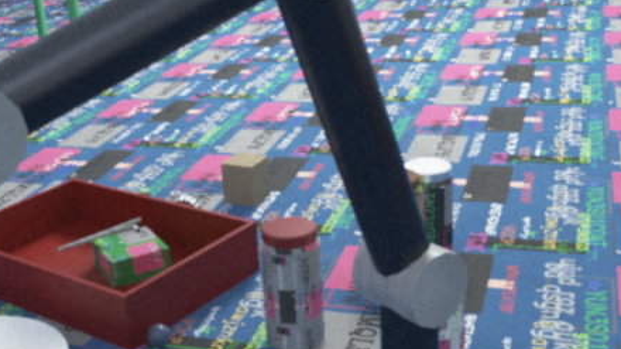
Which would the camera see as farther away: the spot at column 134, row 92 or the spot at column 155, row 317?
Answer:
spot at column 134, row 92
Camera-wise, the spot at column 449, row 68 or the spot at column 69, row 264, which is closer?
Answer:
spot at column 69, row 264
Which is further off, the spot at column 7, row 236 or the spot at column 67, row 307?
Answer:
spot at column 7, row 236
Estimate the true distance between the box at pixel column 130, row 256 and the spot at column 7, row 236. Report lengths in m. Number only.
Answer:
0.25
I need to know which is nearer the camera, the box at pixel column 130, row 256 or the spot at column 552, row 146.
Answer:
box at pixel column 130, row 256
